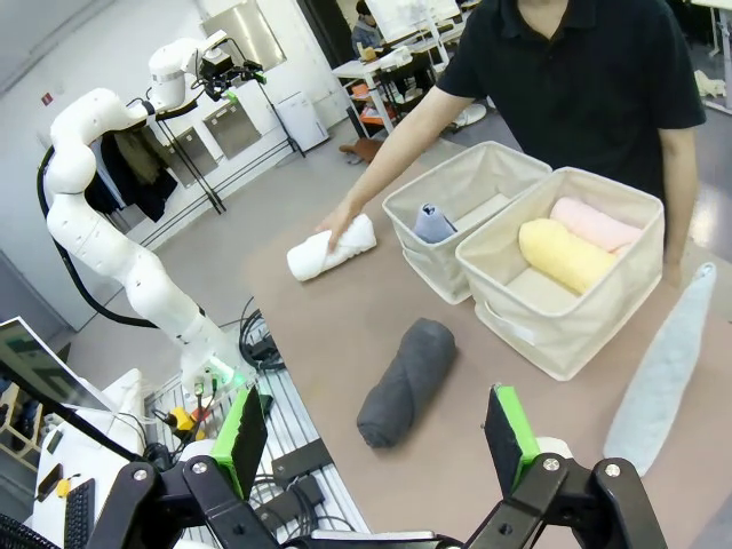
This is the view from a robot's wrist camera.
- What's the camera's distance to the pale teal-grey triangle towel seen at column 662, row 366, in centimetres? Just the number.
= 37.6
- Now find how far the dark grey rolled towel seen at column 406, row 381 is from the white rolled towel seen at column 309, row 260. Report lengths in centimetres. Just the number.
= 44.7
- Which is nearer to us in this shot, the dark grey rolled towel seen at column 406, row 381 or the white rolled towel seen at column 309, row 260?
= dark grey rolled towel
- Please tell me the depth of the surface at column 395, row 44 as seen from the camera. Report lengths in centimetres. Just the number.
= 310.7
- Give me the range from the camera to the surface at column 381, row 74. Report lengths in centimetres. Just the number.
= 288.2
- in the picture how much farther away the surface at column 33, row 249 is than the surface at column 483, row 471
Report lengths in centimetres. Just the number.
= 272.4
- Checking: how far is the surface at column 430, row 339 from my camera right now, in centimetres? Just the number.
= 61.4
